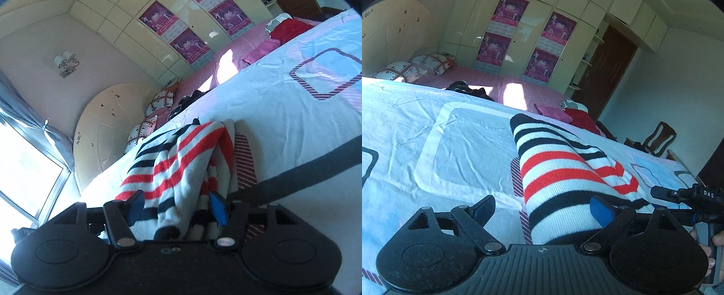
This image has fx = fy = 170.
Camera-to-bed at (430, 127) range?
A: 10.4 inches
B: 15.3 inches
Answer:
A
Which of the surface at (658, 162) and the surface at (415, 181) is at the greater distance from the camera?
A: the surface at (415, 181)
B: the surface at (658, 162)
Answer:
B
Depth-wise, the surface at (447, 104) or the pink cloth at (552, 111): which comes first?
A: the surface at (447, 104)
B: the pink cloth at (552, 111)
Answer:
A
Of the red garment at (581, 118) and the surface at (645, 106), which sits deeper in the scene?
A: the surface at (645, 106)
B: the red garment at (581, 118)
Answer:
A
